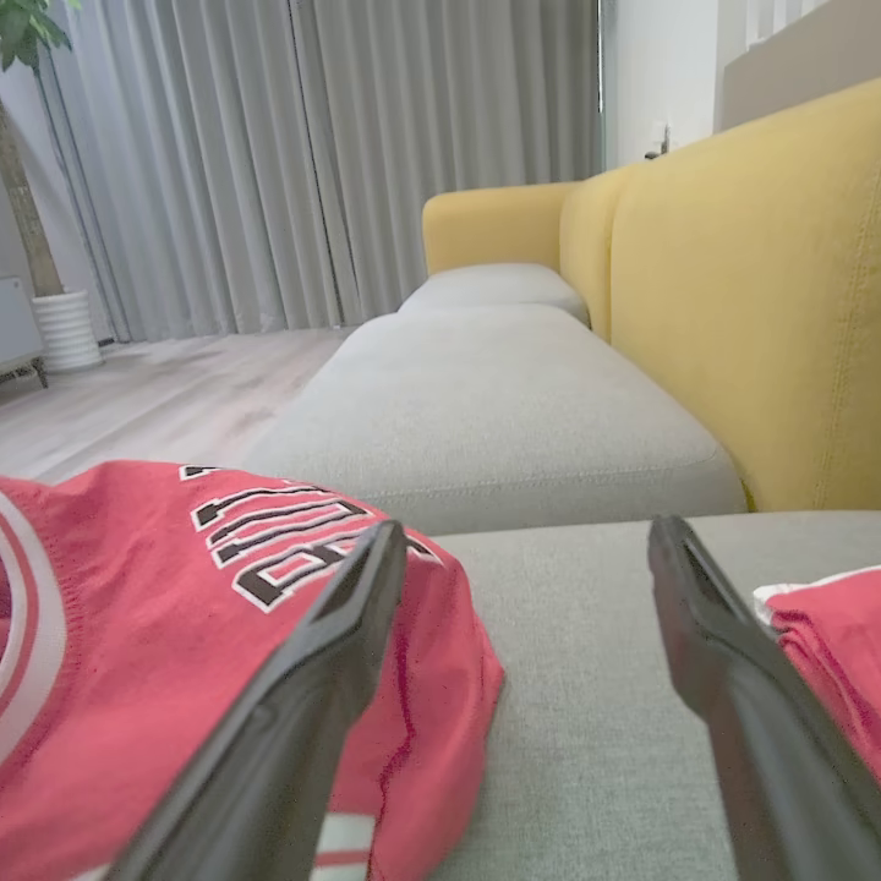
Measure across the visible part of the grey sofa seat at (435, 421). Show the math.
True span ≈ 50.6 cm
Opposite edges: (263, 434), (677, 404)
Apparent span = √((677 − 263)² + (434 − 404)²) = 415 px
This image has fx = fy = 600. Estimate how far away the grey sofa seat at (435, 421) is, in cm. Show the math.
Depth = focal length × true span ÷ apparent span = 600 × 50.6 ÷ 415 = 73.2 cm
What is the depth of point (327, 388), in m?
0.868
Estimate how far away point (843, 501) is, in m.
0.561
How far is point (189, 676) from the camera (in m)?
0.194
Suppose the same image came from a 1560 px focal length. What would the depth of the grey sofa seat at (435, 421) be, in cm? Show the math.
Depth = focal length × true span ÷ apparent span = 1560 × 50.6 ÷ 415 = 190.2 cm
